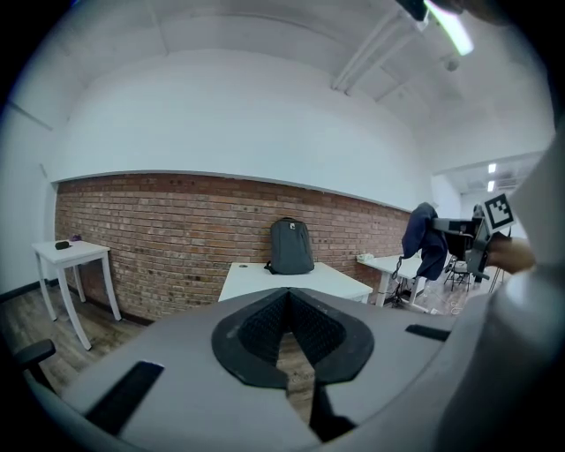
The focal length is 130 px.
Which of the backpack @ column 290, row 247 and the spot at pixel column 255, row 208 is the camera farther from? spot at pixel column 255, row 208
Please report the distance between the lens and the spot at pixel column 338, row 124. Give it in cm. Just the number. 105.2
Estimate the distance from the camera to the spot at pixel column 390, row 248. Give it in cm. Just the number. 147.8
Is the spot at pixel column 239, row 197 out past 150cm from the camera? no
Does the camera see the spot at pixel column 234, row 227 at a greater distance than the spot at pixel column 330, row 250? no
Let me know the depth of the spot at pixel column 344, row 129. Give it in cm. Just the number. 107.1
